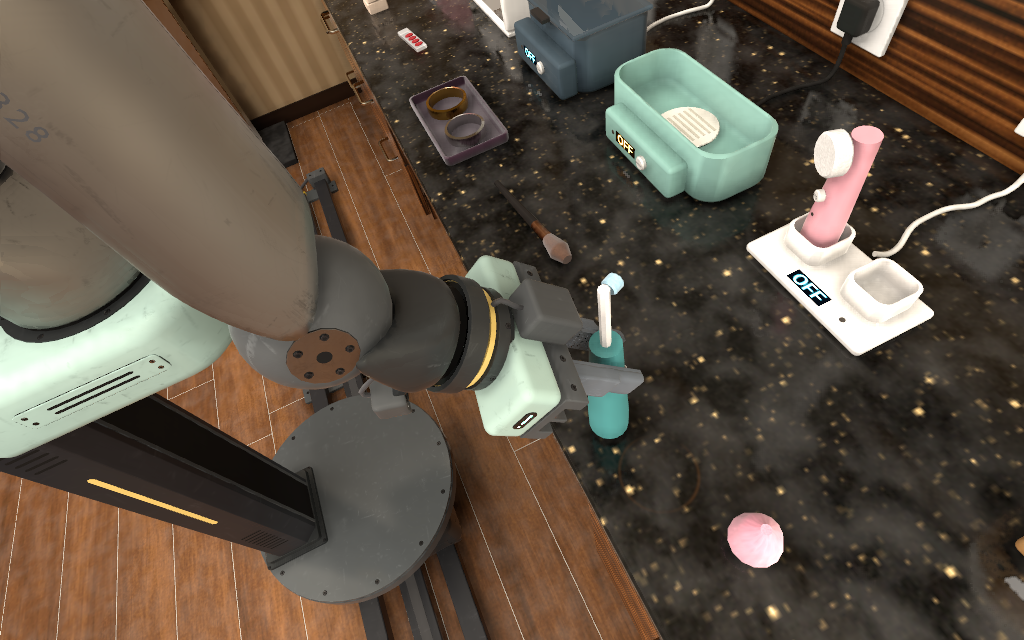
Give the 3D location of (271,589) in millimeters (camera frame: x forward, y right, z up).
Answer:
(1199, -558, -626)

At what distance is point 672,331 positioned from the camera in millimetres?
535

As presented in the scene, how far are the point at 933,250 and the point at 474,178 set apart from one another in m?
0.536

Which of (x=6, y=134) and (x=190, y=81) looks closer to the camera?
(x=6, y=134)

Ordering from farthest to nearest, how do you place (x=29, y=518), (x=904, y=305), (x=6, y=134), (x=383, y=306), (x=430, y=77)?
(x=29, y=518), (x=430, y=77), (x=904, y=305), (x=383, y=306), (x=6, y=134)

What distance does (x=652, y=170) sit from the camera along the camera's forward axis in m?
0.627

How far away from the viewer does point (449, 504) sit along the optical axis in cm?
100.7

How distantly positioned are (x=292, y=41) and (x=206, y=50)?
12.28 inches

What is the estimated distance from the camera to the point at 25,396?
0.436m

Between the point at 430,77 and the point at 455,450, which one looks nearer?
the point at 430,77

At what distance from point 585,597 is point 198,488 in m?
0.776

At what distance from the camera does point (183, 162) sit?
17.2 cm

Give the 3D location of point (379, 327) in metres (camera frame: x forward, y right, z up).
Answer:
(0.249, -0.064, -0.004)

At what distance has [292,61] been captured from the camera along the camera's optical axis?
2.099m

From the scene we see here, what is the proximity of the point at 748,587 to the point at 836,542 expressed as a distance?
8.0 centimetres

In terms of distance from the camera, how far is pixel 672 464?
1.518ft

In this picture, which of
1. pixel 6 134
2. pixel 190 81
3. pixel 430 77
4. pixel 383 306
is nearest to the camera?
pixel 6 134

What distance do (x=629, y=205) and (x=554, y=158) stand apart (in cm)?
13.8

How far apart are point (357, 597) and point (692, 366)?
773mm

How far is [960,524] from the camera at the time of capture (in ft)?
1.318

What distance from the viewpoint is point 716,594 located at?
404mm

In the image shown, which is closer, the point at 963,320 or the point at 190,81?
the point at 190,81

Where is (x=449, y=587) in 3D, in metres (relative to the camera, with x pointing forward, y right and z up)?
(1.102, -0.133, -0.571)
